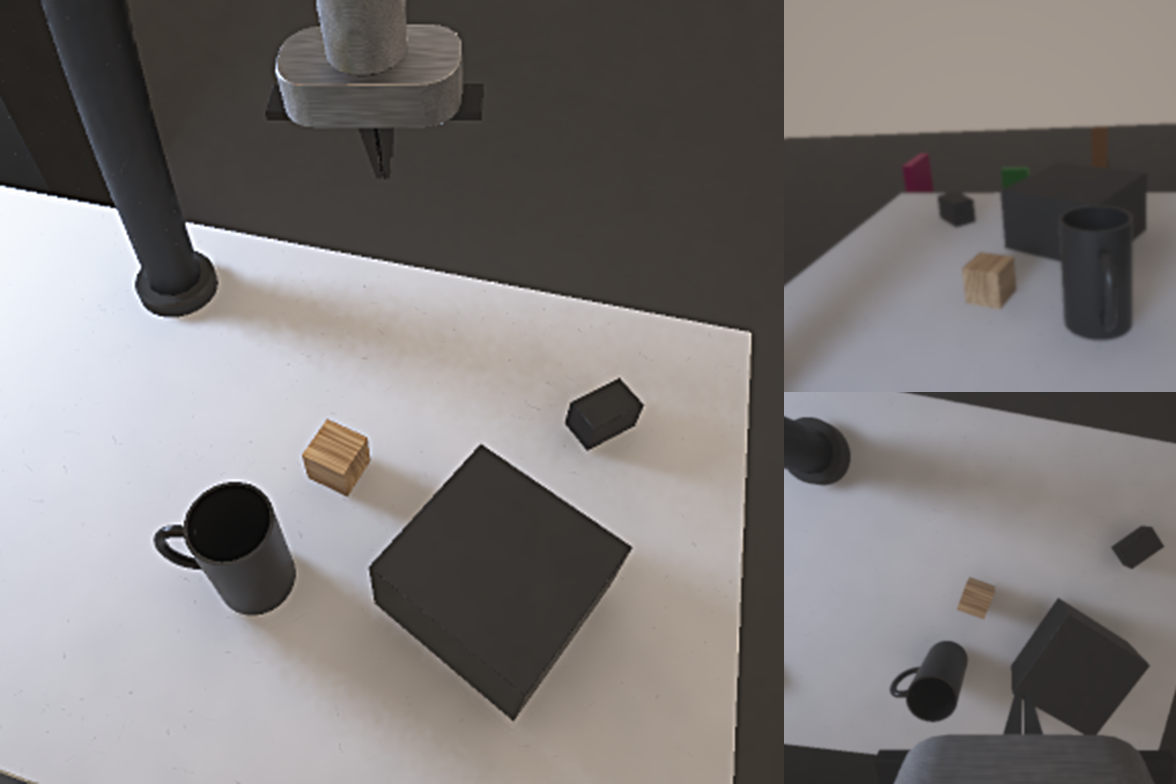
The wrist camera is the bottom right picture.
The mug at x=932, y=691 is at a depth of 50 cm.
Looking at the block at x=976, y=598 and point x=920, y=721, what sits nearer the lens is the block at x=976, y=598.
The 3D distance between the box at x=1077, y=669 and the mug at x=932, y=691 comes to 22 cm.
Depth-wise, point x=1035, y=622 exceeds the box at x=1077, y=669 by 8 cm.
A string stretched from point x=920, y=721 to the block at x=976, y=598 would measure 26 cm.
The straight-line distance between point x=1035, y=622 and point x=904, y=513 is 27 cm.
